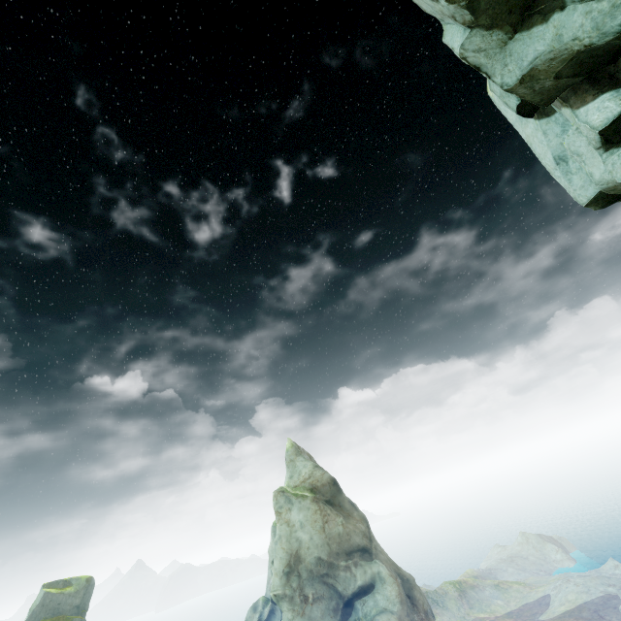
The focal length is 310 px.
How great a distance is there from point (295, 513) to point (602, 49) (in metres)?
45.8

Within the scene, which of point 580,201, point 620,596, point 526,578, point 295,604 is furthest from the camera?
point 526,578

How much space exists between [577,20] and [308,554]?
45.2 m

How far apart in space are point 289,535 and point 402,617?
1381cm

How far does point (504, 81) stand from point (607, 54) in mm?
1436

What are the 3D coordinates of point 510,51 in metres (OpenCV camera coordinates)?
(3.53, -4.55, 5.46)

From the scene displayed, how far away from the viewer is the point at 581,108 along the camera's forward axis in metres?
5.62

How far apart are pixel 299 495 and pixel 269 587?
2557cm

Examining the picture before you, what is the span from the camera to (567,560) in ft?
222

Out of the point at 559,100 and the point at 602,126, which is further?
the point at 559,100

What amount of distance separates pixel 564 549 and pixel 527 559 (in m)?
11.6

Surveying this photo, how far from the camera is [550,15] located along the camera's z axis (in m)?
4.88

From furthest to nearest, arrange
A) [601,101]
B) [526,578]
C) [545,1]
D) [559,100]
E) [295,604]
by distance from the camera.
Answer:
[526,578], [295,604], [559,100], [601,101], [545,1]

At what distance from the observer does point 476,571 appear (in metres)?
68.1

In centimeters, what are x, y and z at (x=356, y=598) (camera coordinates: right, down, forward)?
(498, 3110, 3356)

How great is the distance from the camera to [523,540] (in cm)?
7619

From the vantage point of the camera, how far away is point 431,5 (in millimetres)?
5637

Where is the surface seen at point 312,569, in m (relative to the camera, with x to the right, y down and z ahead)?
(0.27, 29.15, 35.00)

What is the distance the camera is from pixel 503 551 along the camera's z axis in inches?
3145

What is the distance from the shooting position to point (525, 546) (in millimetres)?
74750

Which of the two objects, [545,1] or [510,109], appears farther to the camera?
[510,109]

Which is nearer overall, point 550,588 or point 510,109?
point 510,109

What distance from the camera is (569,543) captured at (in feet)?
249
